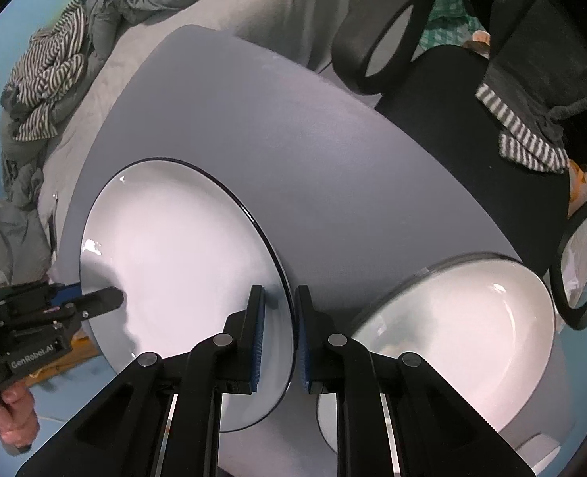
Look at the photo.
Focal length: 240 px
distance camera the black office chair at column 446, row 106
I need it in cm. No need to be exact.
It's roughly 31 centimeters from the lens.

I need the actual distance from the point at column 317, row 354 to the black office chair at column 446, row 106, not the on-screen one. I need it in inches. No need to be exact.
My estimate is 17 inches.

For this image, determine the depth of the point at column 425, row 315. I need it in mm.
Close to 115 millimeters.

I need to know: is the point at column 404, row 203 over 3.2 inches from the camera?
Yes.

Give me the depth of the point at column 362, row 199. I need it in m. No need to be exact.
I'd estimate 0.15 meters.

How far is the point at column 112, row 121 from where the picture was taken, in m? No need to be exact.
It's roughly 0.18 meters from the lens.

